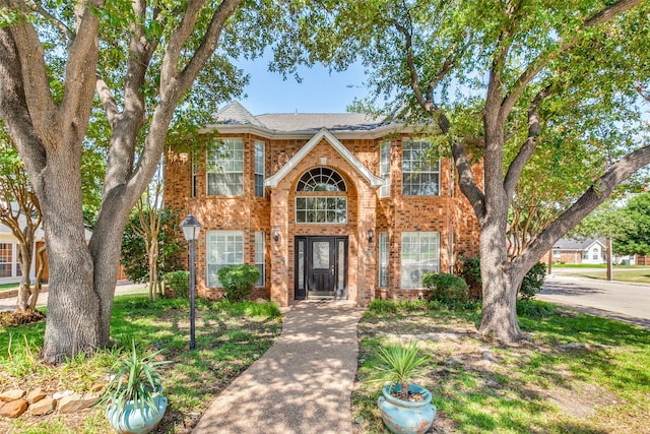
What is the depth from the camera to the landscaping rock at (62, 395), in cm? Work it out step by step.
Edges: (53, 398), (72, 390)
Physical span parallel to the image plane ~ 26.4 cm
Apparent span = sqrt((72 - 53)**2 + (398 - 390)**2) = 21 px
Focal length ~ 300 px
Distance = focal length * physical span / apparent span = 300 * 26.4 / 21 = 377.1 cm
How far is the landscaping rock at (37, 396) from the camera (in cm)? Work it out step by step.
Edges: (26, 400), (46, 391)
Physical span parallel to the image plane ~ 27.1 cm
Apparent span = sqrt((46 - 26)**2 + (400 - 391)**2) = 22 px
Distance = focal length * physical span / apparent span = 300 * 27.1 / 22 = 369.5 cm
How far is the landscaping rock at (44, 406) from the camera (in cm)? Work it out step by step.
Edges: (29, 413), (56, 401)
Physical span parallel to the image plane ~ 36.4 cm
Apparent span = sqrt((56 - 29)**2 + (413 - 401)**2) = 30 px
Distance = focal length * physical span / apparent span = 300 * 36.4 / 30 = 364.0 cm
